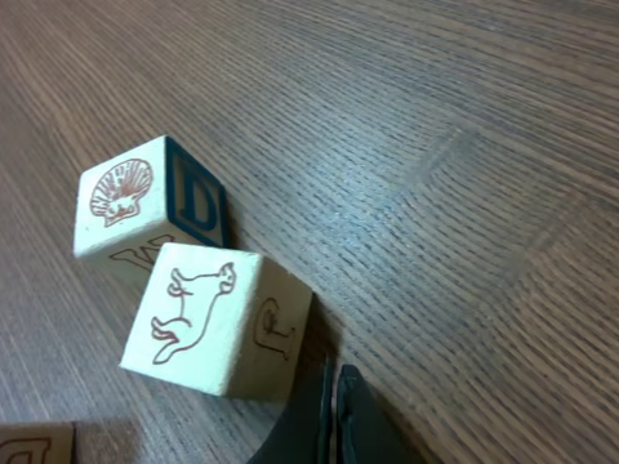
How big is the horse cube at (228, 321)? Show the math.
Real size ≈ 4.0 cm
Opposite edges: (143, 296), (300, 343)
Apparent size = √((300 − 143)² + (343 − 296)²) = 164 px
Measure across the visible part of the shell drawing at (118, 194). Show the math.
Real size ≈ 2.0 cm
Opposite edges: (106, 226), (134, 158)
Apparent size = √((134 − 106)² + (226 − 158)²) = 74 px
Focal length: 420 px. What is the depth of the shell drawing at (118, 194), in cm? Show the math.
Depth = focal length × real size / apparent size = 420 × 2.0 / 74 = 11.4 cm
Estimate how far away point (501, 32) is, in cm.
13.0
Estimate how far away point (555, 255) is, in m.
0.099
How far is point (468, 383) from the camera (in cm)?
9.5
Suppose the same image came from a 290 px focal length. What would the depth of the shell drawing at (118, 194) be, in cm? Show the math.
Depth = focal length × real size / apparent size = 290 × 2.0 / 74 = 7.8 cm
